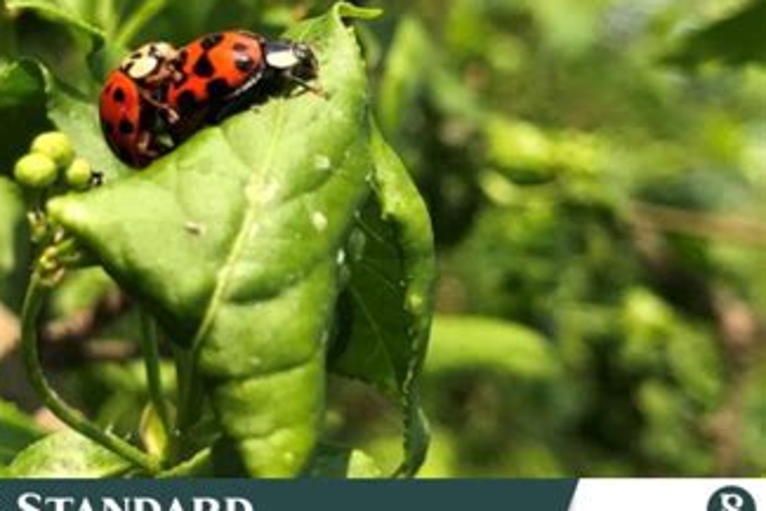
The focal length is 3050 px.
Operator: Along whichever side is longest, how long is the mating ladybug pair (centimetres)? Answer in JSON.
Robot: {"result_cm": 1.0}
